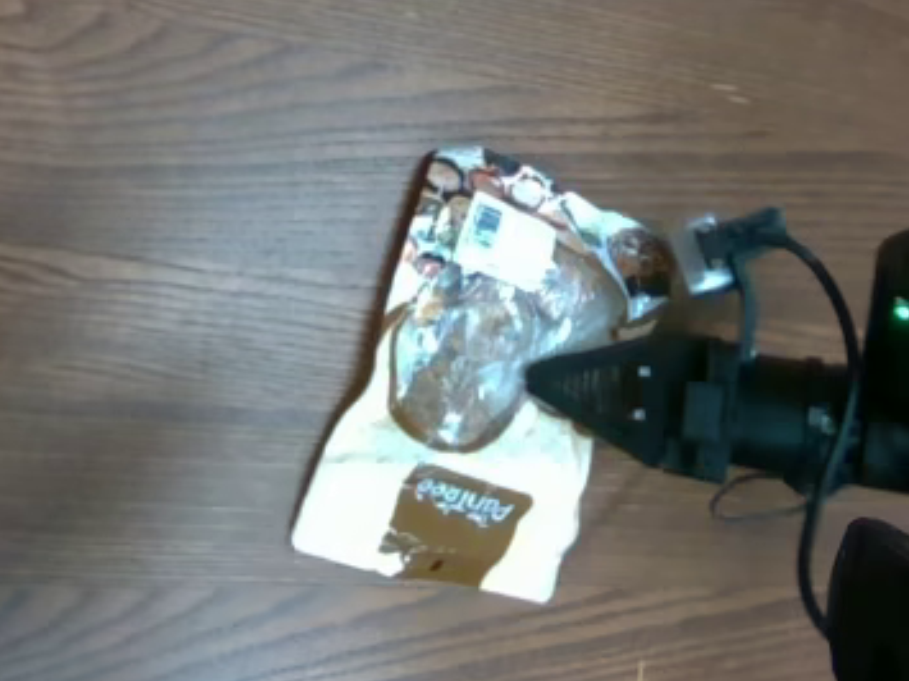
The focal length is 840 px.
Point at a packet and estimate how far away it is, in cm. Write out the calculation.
Pixel: (441, 500)
Edge pixels: (418, 576), (561, 189)
Size in the image = √((561 − 418)² + (576 − 189)²) = 413 px
Real size ≈ 23.0 cm
Depth = focal length × real size ÷ size in the image = 840 × 23.0 ÷ 413 = 46.8 cm
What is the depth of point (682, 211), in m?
0.509
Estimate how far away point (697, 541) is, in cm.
49.7
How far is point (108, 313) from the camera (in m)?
0.412
